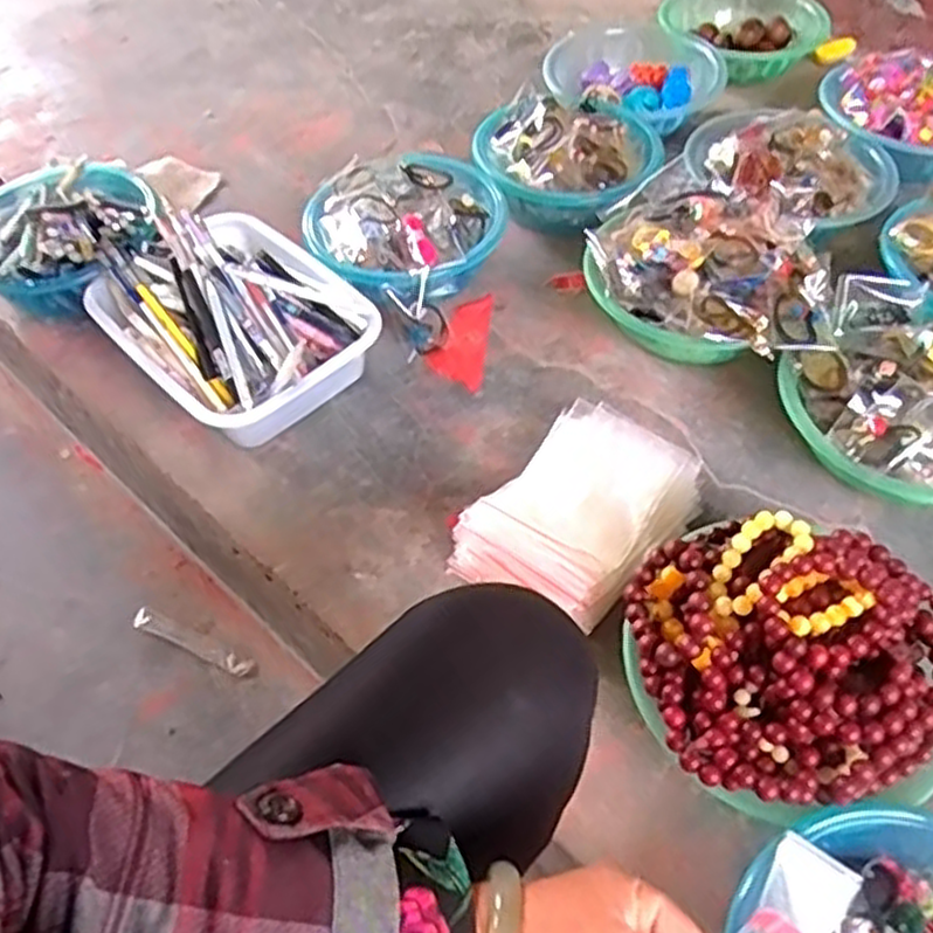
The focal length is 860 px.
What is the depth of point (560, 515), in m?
0.718
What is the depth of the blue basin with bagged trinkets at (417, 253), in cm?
97.6
